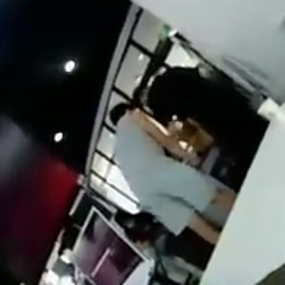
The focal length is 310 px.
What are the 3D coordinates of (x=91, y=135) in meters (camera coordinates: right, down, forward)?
(-0.977, -0.141, 5.819)

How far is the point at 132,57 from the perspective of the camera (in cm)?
441.2

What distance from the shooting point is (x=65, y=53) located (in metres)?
3.788

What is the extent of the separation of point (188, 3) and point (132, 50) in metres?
1.738

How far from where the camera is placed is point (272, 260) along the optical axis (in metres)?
0.515

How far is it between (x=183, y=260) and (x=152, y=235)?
45.3 cm

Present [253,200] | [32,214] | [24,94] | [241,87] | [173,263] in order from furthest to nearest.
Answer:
[24,94] > [173,263] > [241,87] > [32,214] > [253,200]

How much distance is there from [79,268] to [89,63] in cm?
363.1

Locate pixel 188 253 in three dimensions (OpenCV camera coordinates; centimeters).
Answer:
(42.3, 112.9, 299.9)

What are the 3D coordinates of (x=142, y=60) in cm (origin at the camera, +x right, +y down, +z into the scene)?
(-4.0, -116.0, 435.6)

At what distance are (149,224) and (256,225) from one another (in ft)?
9.453

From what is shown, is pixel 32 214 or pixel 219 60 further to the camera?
pixel 219 60

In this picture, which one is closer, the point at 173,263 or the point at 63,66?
the point at 173,263

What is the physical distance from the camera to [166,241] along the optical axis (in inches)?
124.11

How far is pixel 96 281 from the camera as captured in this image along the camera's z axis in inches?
42.73

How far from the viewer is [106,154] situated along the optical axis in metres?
6.040

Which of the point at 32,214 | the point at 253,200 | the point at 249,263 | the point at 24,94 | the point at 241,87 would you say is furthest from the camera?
the point at 24,94

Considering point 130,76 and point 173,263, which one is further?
point 130,76

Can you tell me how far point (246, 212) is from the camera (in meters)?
0.809

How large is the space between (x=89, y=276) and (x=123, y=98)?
4.022 metres

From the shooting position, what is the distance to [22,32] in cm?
300.9

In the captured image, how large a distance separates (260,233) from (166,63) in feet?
12.344

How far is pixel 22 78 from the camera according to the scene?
3.515 meters
